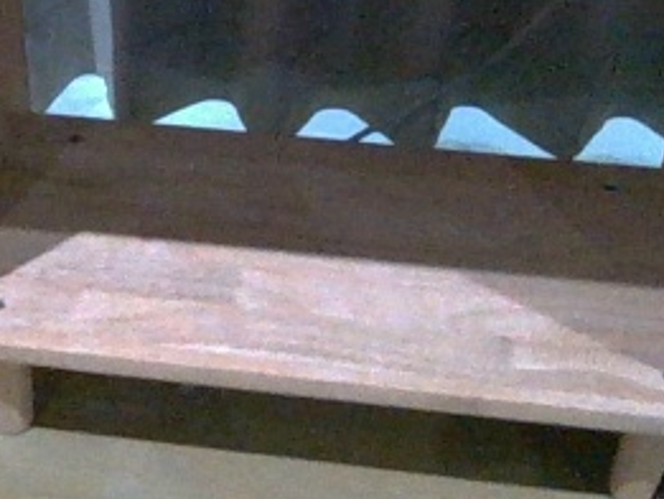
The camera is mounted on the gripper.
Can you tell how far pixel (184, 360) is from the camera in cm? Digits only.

66

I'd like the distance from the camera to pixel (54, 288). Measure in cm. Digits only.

69

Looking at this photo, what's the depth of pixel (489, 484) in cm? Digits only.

78

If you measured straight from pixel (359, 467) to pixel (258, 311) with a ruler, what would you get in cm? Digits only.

17

